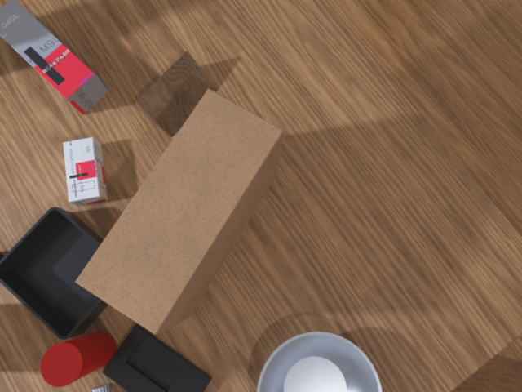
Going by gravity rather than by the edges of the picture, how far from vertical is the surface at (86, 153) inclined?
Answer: 90°
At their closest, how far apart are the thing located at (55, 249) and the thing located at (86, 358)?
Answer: 7 mm
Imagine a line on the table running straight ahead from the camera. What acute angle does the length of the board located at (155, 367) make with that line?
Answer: 58°
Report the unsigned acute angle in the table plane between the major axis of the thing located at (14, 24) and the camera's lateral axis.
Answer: 43°
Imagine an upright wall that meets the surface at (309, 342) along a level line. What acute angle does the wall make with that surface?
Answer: 38°
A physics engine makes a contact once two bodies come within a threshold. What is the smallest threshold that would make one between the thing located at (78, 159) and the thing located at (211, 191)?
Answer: 84 mm
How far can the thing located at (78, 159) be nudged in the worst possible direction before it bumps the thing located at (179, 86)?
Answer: 66 mm
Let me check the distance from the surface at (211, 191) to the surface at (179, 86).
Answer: 216 mm
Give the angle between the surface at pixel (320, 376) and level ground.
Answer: 0°
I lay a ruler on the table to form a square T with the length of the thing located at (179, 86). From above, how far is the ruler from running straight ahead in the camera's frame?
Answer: 49°
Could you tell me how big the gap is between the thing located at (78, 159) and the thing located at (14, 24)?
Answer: 44 mm
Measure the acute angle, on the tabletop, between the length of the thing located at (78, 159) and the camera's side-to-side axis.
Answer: 79°
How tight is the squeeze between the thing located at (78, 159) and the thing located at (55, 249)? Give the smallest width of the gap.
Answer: 10 mm
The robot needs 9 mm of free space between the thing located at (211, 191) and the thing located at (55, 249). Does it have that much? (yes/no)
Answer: no
